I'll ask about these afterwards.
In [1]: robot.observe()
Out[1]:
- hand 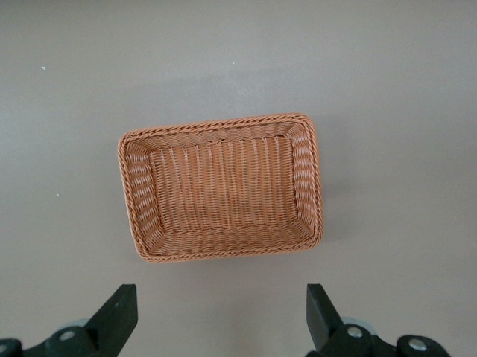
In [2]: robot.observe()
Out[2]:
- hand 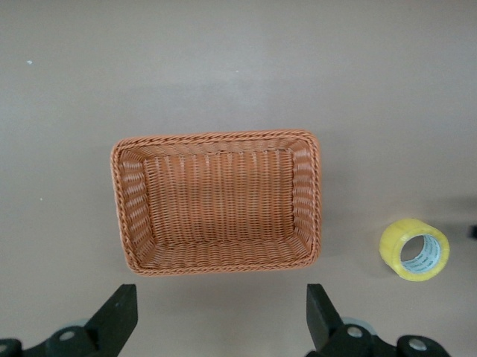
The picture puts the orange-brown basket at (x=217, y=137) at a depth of 18.4 inches.
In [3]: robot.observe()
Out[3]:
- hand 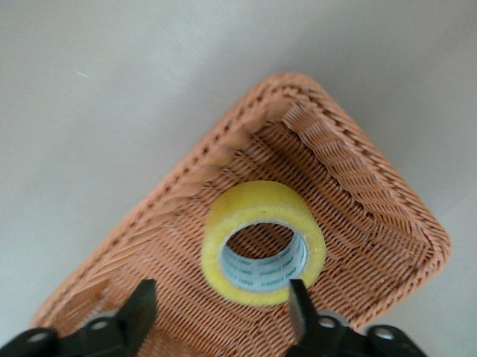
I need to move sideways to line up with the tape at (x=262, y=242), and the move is 1.3 inches to the right.
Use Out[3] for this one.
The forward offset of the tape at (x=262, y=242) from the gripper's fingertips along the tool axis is 5.8 inches.
